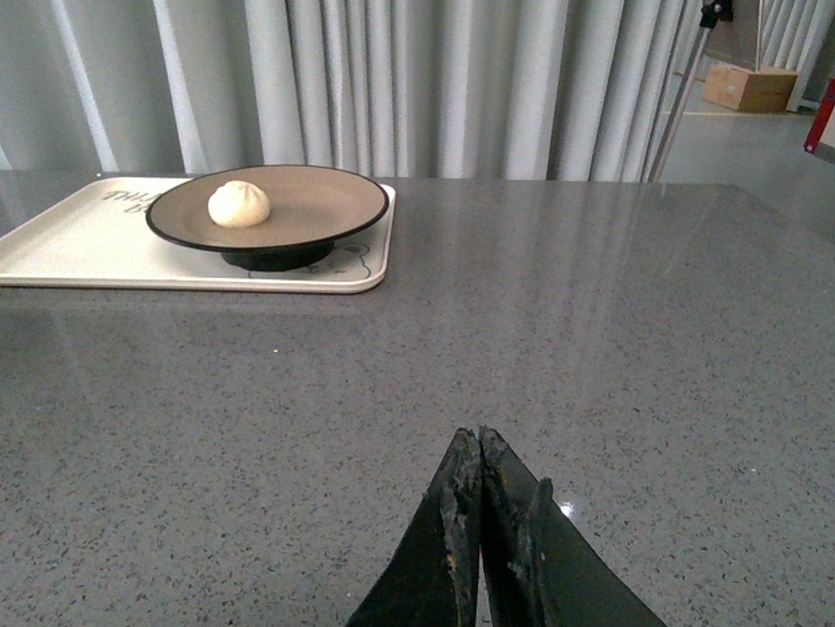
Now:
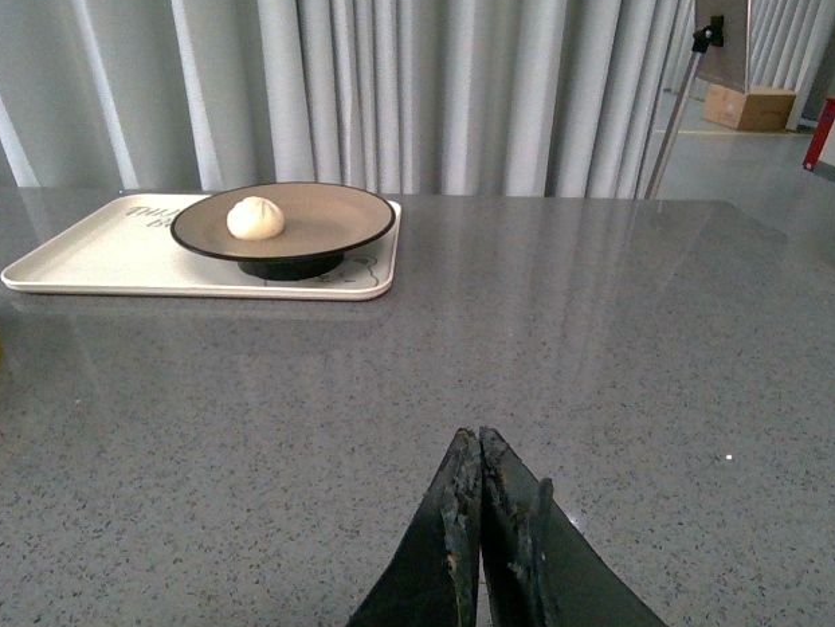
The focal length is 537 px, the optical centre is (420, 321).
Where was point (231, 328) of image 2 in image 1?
[211, 324]
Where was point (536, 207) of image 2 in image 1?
[537, 191]
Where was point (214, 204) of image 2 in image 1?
[194, 189]
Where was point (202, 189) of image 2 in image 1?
[185, 172]
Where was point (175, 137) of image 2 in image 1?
[155, 117]
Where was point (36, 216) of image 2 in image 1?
[8, 201]
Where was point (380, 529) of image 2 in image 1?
[370, 557]
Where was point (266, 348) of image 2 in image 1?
[248, 347]
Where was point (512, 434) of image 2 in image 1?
[516, 444]
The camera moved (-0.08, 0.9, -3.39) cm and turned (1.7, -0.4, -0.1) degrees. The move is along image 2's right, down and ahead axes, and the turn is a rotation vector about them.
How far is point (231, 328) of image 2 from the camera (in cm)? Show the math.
Same point in image 1: (211, 324)
Lens distortion: small
With the camera's turn undone = (211, 324) rotated by (-1.7, 0.4, 0.1) degrees = (215, 340)
Parallax in x = 215 - 231 = -16 px
Pixels from centre = 215 - 420 = -205 px
Depth = (focal length * move right - pixels from centre * move ahead) / parallax = (537 * (-0.08) - (-205) * (-3.39)) / (-16) = (-42.96 - 694.95) / (-16) = -737.91 / (-16) = 46.1 cm
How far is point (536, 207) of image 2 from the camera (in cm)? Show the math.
Same point in image 1: (537, 191)
Lens distortion: small
With the camera's turn undone = (537, 191) rotated by (-1.7, 0.4, 0.1) degrees = (540, 208)
Parallax in x = 540 - 536 = 4 px, too small to triangulate
Depth ~ 75.1 cm
